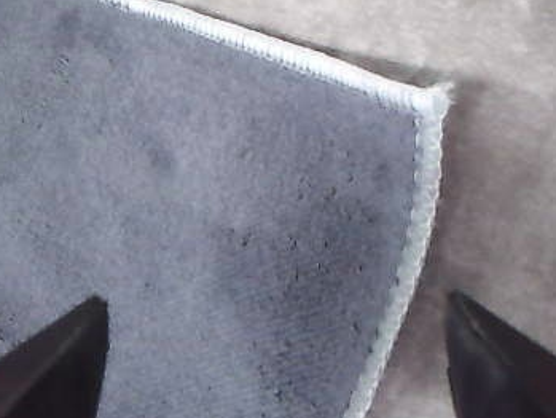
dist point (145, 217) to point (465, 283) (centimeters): 10
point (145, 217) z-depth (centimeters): 22
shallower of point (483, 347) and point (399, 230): point (483, 347)
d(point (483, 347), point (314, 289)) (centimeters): 8
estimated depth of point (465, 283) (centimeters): 17
